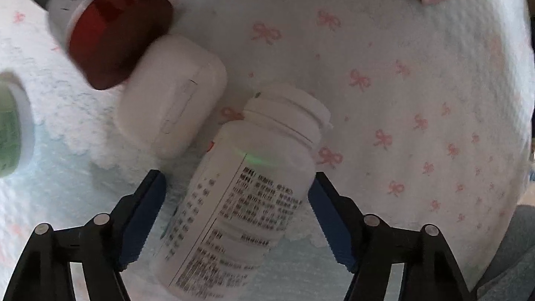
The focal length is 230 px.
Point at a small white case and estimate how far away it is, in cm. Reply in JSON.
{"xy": [171, 103], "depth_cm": 8.6}
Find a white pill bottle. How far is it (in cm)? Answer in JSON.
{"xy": [238, 207], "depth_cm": 8.5}
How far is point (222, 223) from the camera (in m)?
0.08
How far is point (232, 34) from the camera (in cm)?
11.5
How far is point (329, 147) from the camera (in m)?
0.12
